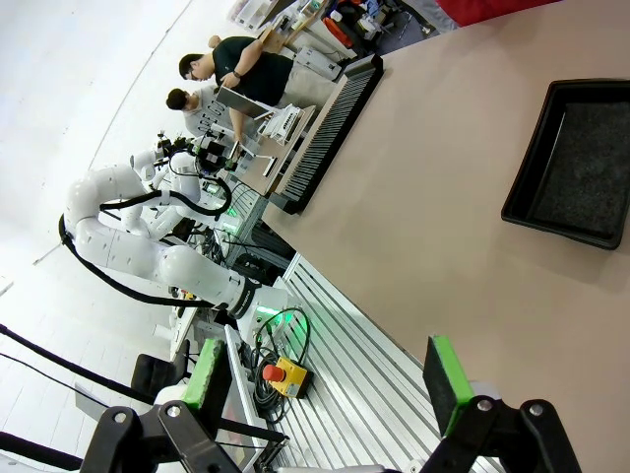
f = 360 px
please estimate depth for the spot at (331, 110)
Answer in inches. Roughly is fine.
~39in
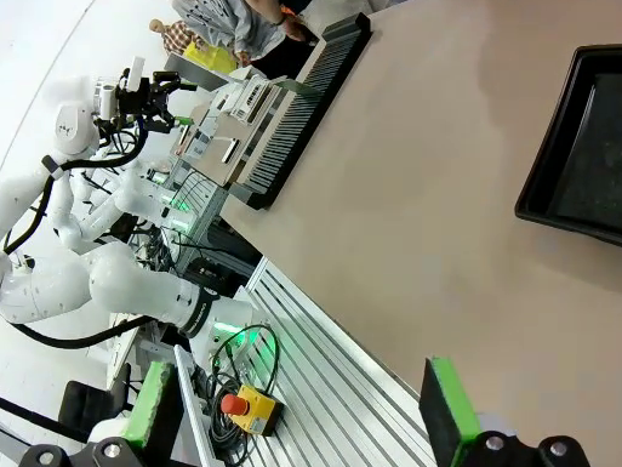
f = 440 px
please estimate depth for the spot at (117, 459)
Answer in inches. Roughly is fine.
~4in
